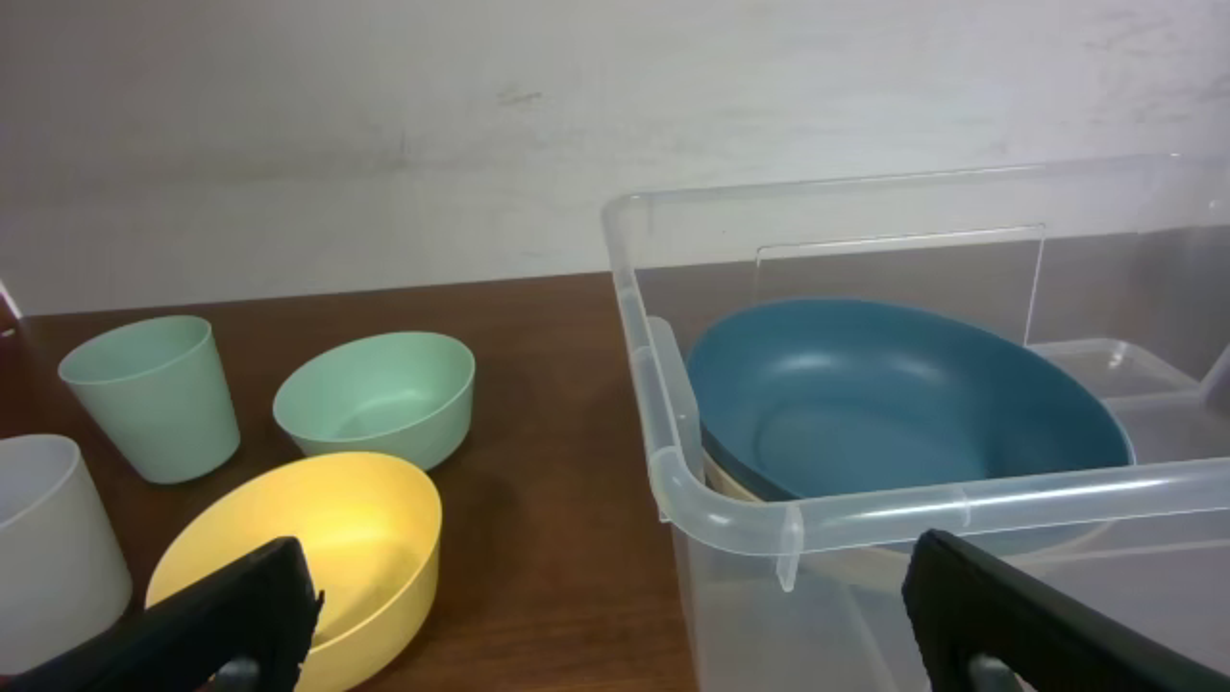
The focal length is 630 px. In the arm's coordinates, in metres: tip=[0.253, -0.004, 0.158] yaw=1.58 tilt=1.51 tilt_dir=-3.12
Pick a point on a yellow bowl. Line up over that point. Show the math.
Yellow bowl: pixel (352, 500)
Where the gripper would land: below the image
Gap right in the image ≈ -0.142 m
Gap up in the image ≈ 0.169 m
Image right, in the arm's axes = (cos(yaw), sin(yaw)) = (cos(1.58), sin(1.58)) = (-0.009, 1.000)
Image up, in the arm's axes = (-sin(yaw), cos(yaw)) = (-1.000, -0.009)
Move = gap right * image right + gap up * image up = -0.142 * (-0.009, 1.000) + 0.169 * (-1.000, -0.009) = (-0.168, -0.144) m
Goal = tip + move = (0.253, -0.004) + (-0.168, -0.144) = (0.085, -0.148) m
Distance to move = sqrt((-0.168)^2 + (-0.144)^2) = 0.221 m
Lined up before the move (within 0.02 m)? 0.221 >= 0.02, so no
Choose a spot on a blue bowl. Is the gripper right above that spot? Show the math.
Blue bowl: pixel (865, 396)
Where the gripper would land: below the image
Gap right in the image ≈ 0.142 m
Gap up in the image ≈ 0.250 m
Image right, in the arm's axes = (cos(yaw), sin(yaw)) = (cos(1.58), sin(1.58)) = (-0.009, 1.000)
Image up, in the arm's axes = (-sin(yaw), cos(yaw)) = (-1.000, -0.009)
Move = gap right * image right + gap up * image up = 0.142 * (-0.009, 1.000) + 0.250 * (-1.000, -0.009) = (-0.251, 0.140) m
Goal = tip + move = (0.253, -0.004) + (-0.251, 0.140) = (0.002, 0.136) m
Distance to move = sqrt((-0.251)^2 + 0.140^2) = 0.287 m
Lined up (within 0.02 m)? 0.287 >= 0.02, so no
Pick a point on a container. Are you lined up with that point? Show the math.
Container: pixel (1065, 252)
Where the gripper would land: below the image
Gap right in the image ≈ 0.291 m
Gap up in the image ≈ 0.323 m
Image right, in the arm's axes = (cos(yaw), sin(yaw)) = (cos(1.58), sin(1.58)) = (-0.009, 1.000)
Image up, in the arm's axes = (-sin(yaw), cos(yaw)) = (-1.000, -0.009)
Move = gap right * image right + gap up * image up = 0.291 * (-0.009, 1.000) + 0.323 * (-1.000, -0.009) = (-0.326, 0.288) m
Goal = tip + move = (0.253, -0.004) + (-0.326, 0.288) = (-0.073, 0.284) m
Distance to move = sqrt((-0.326)^2 + 0.288^2) = 0.435 m
Lined up (within 0.02 m)? 0.435 >= 0.02, so no
